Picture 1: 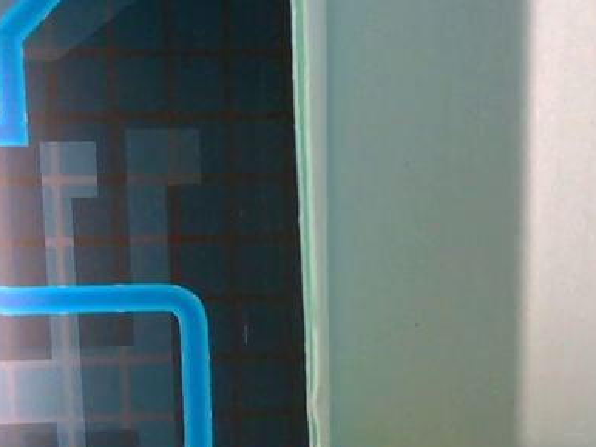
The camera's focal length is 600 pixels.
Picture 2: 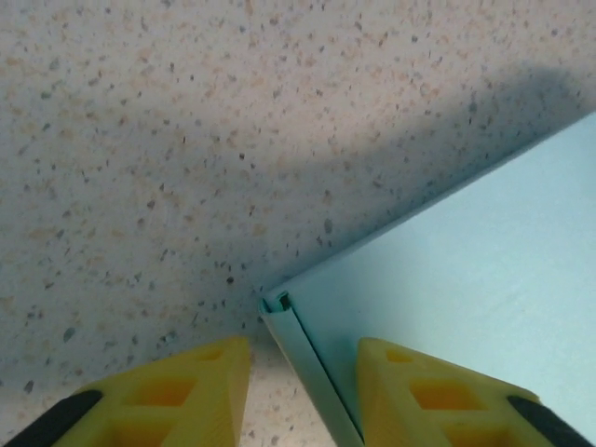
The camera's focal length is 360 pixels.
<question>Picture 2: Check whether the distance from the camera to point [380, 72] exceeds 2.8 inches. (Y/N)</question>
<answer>Y</answer>
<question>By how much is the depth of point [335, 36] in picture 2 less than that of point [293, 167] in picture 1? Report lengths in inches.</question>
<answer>9.0 inches</answer>
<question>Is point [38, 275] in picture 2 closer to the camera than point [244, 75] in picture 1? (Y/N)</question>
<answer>Y</answer>
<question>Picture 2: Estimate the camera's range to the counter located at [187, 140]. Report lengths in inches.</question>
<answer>approximately 5.2 inches</answer>
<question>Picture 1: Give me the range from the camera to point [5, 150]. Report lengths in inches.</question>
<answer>approximately 14.6 inches</answer>
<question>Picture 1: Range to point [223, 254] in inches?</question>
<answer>approximately 14.9 inches</answer>
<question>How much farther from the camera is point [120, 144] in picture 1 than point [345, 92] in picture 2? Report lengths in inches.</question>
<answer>8.9 inches</answer>
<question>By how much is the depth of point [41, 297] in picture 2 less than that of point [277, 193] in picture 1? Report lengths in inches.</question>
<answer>10.3 inches</answer>
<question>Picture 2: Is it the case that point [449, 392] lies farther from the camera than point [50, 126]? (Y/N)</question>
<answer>N</answer>
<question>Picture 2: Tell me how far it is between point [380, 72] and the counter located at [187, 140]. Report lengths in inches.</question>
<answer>approximately 3.3 inches</answer>
